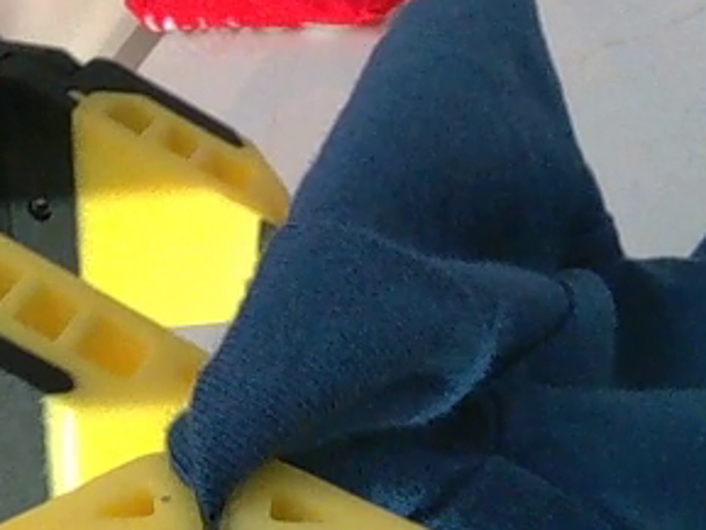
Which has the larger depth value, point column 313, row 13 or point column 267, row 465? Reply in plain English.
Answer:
My answer is point column 313, row 13.
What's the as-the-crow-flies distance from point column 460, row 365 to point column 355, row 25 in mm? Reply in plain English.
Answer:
I get 471 millimetres.
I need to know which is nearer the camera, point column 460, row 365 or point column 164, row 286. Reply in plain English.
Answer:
point column 460, row 365
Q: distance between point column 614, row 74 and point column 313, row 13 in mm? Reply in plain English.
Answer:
That's roughly 200 millimetres.
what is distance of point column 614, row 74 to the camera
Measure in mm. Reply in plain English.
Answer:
Depth: 421 millimetres.
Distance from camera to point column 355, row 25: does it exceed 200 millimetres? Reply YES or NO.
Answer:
YES.
